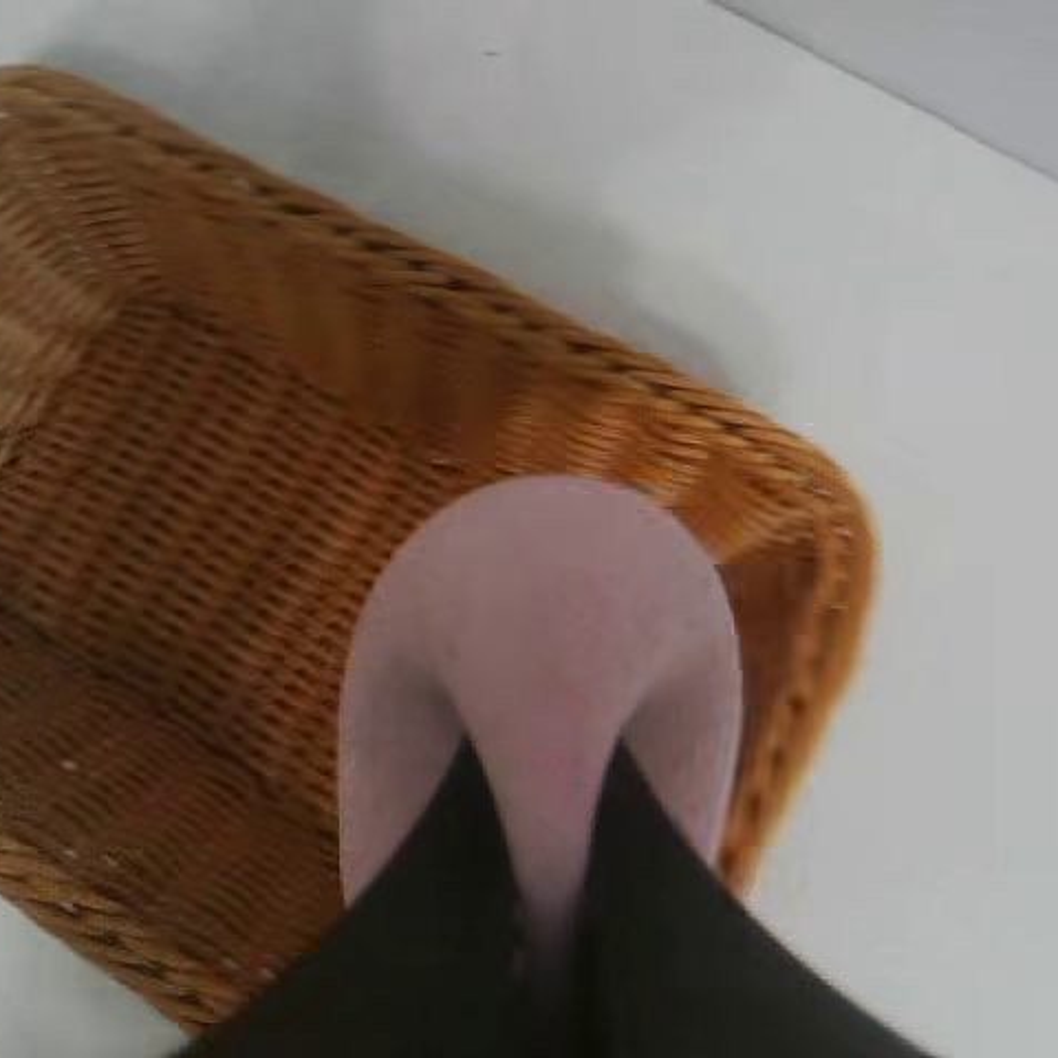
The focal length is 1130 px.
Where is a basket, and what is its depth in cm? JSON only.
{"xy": [115, 508], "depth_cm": 35.3}
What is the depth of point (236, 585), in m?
0.34
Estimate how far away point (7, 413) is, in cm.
35.7
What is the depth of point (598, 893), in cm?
8.4
